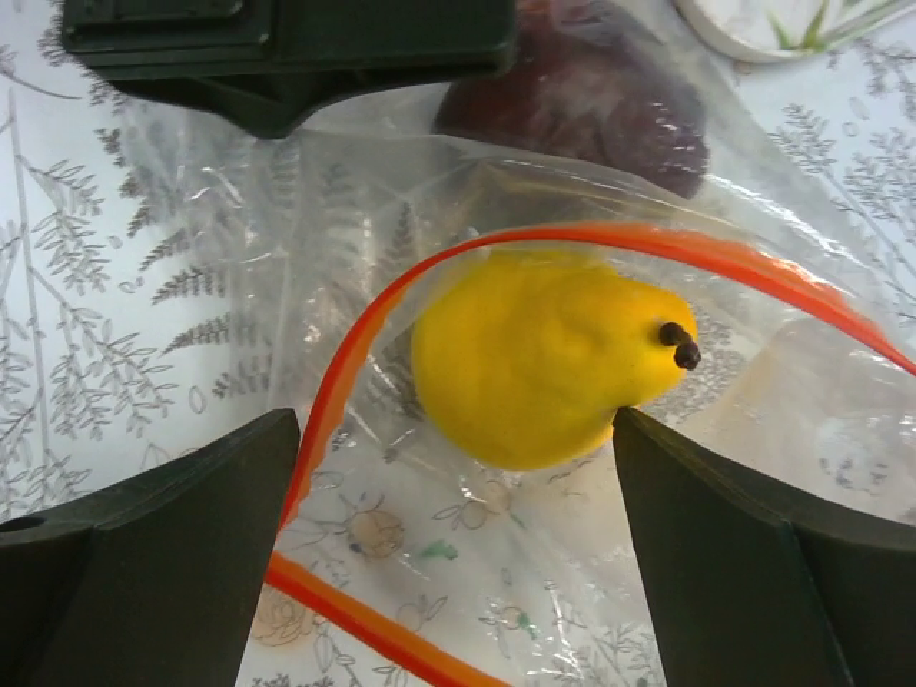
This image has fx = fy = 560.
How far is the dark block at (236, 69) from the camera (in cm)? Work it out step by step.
True size ≈ 9.5 cm
Opposite edges: (89, 69), (505, 69)
Size in pixels = 505 − 89 = 416 px
Depth = focal length × true size / size in pixels = 560 × 9.5 / 416 = 12.8 cm
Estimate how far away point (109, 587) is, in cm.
7.0
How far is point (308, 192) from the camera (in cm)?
20.6
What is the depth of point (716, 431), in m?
0.22
